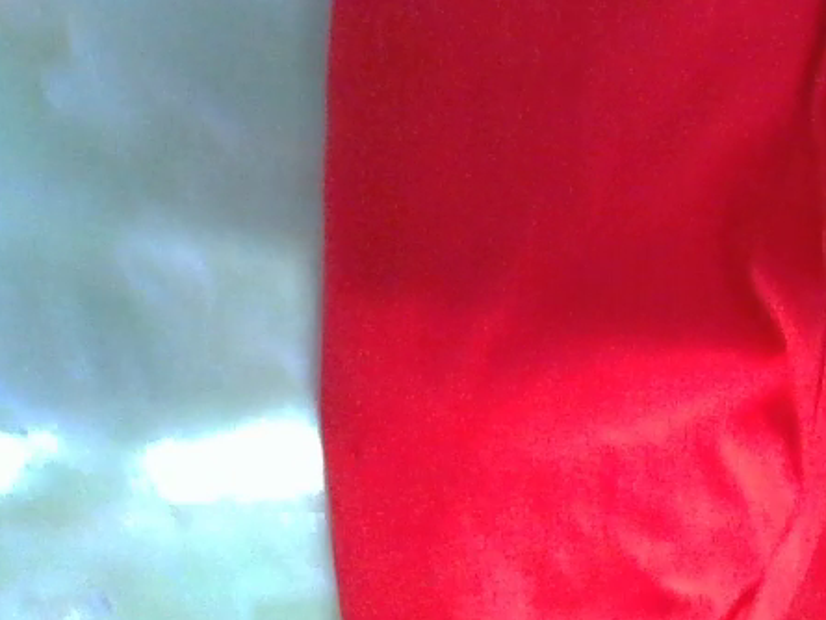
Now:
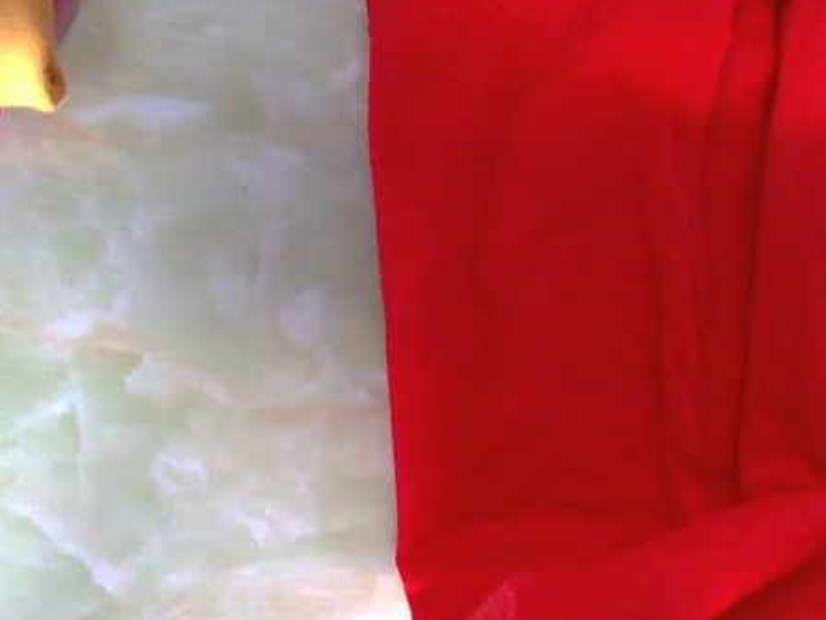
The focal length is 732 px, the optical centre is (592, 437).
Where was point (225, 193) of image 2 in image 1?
out of view
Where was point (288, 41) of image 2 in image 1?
out of view
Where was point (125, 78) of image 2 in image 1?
out of view
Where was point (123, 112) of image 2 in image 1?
out of view
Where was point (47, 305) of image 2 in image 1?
out of view
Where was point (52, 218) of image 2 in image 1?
out of view
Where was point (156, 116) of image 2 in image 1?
out of view
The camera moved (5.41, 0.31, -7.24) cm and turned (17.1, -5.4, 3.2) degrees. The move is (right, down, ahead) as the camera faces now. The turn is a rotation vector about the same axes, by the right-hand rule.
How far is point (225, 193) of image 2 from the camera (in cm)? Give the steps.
In image 1: out of view, so can't triangulate
Depth ≈ 19.0 cm
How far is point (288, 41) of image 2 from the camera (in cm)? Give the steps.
In image 1: out of view, so can't triangulate
Depth ≈ 19.1 cm
